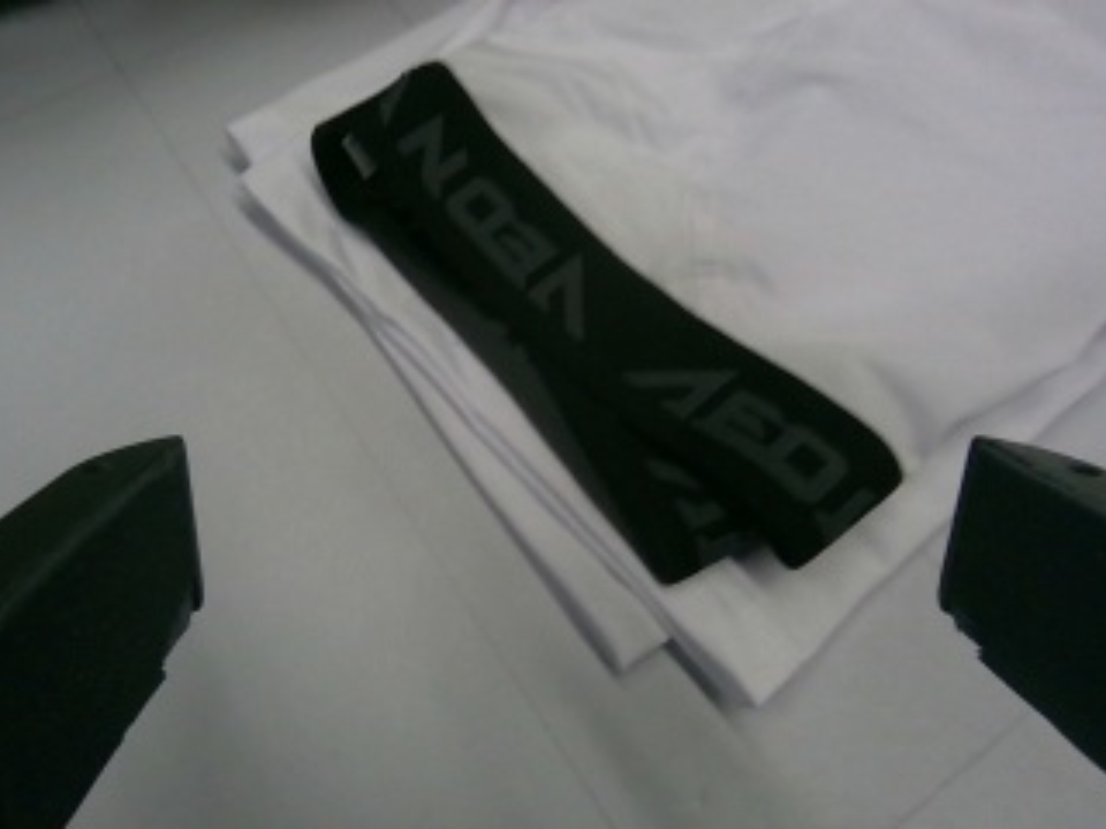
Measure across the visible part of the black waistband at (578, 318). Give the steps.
Real size ≈ 15.0 cm
Edges: (364, 104), (813, 554)
Size in the image = √((813 - 364)² + (554 - 104)²) = 636 px
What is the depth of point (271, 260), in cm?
21.4
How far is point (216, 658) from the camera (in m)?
0.165
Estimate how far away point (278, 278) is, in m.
0.211
